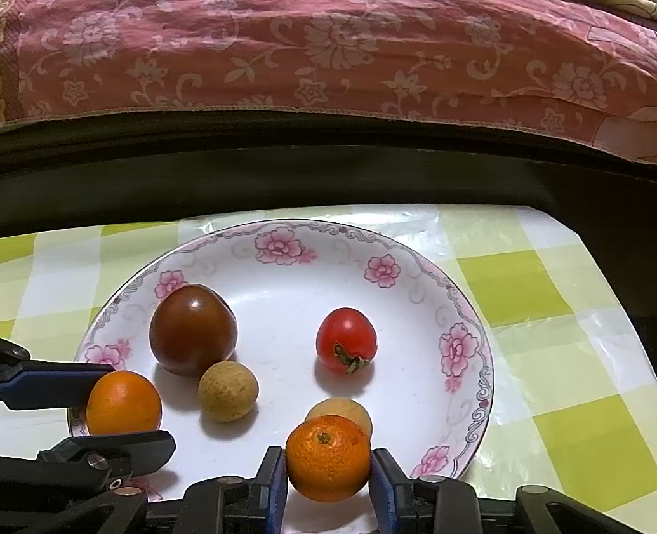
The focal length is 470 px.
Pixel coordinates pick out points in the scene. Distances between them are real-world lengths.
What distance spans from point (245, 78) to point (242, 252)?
0.112 metres

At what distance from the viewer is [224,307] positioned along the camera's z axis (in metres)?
0.199

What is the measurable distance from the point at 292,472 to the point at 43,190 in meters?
0.284

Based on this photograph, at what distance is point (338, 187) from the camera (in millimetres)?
308

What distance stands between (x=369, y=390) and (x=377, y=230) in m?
0.116

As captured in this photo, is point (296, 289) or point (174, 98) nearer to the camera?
point (296, 289)

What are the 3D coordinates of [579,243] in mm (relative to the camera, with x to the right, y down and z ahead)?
(168, -21, 286)

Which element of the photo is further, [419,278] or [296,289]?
[296,289]

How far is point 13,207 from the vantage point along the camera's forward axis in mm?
299

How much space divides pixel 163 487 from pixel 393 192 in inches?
9.00

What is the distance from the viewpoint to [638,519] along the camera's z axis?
0.488 feet

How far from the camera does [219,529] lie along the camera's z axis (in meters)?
0.072

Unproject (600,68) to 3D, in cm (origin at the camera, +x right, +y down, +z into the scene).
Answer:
(18.1, -14.3, 26.1)

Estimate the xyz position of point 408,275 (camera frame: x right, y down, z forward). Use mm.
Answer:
(40, 4, 231)

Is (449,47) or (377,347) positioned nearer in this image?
(377,347)

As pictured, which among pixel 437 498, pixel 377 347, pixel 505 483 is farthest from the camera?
pixel 377 347

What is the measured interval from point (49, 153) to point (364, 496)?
309 millimetres

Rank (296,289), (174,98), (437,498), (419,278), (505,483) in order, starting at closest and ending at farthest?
(437,498), (505,483), (419,278), (296,289), (174,98)

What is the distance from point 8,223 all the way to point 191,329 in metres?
0.232

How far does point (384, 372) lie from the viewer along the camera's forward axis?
0.209m

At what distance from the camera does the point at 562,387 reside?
207 millimetres

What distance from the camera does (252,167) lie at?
0.298m

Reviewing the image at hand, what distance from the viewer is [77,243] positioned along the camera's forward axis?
11.28 inches
